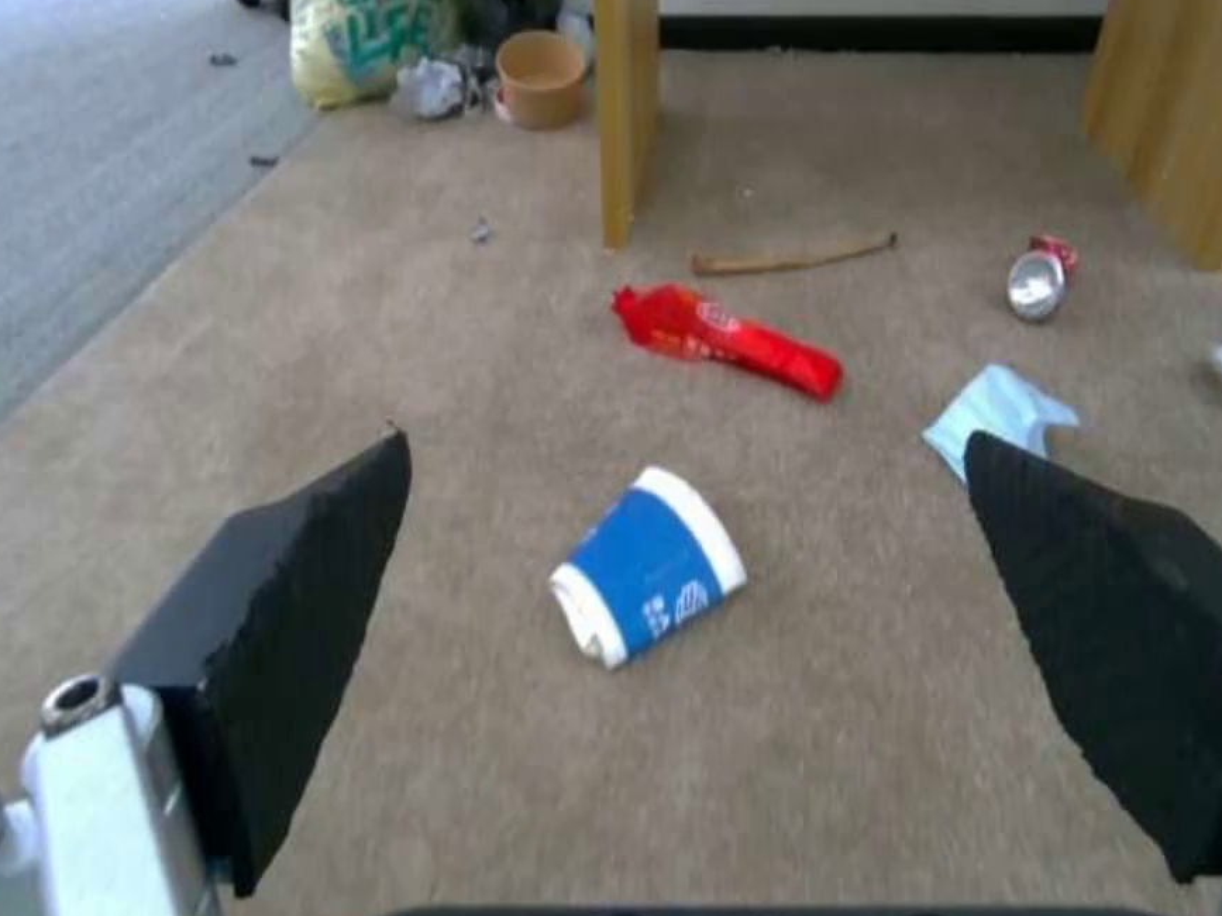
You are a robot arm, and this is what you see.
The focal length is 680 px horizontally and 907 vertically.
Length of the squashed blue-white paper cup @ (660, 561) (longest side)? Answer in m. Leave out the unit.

0.12

